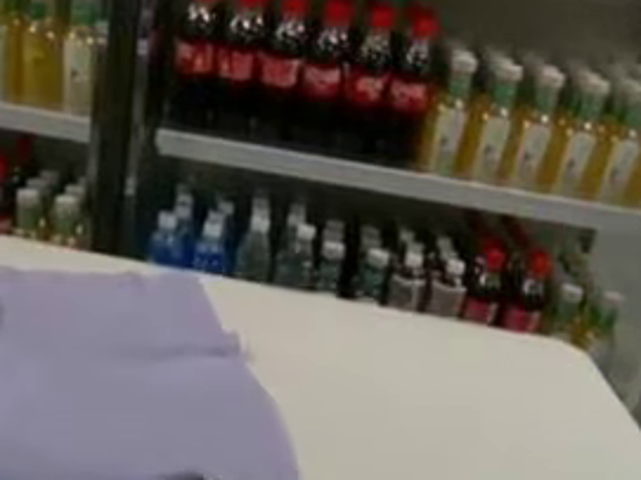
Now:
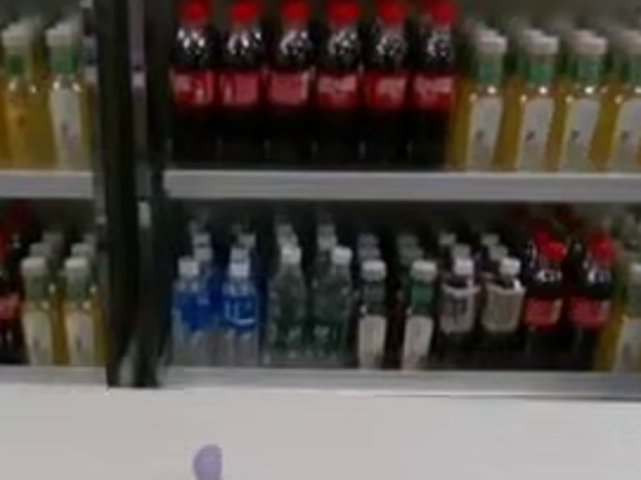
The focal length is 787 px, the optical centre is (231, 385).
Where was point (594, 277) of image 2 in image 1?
[529, 289]
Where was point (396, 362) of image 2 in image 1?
hidden
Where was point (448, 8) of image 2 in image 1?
[430, 25]
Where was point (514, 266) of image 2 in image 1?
[459, 266]
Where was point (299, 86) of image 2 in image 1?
[289, 71]
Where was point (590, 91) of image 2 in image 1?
[545, 119]
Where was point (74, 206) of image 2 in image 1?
[71, 148]
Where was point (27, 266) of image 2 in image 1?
[21, 195]
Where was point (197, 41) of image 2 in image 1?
[203, 16]
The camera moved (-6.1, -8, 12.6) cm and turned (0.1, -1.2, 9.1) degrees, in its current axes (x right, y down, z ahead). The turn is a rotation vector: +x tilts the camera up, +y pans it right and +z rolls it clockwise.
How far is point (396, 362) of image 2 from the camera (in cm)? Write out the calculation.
In image 1: hidden, so can't triangulate
Estimated depth ~ 132.2 cm
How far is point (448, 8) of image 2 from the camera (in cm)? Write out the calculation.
In image 1: (430, 25)
Lens distortion: small
Without the rotation = (430, 25) rotated by (-0.1, 1.2, -9.1) degrees = (388, -3)
Parallax in x = 388 - 448 = -60 px
Pixels from centre = 388 - 231 = 157 px
Depth = (focal length * move right - pixels from centre * move ahead) / parallax = (787 * (-6.1) - 157 * 12.6) / (-60) = (-4800.7 - 1978.2) / (-60) = -6778.9 / (-60) = 113.0 cm
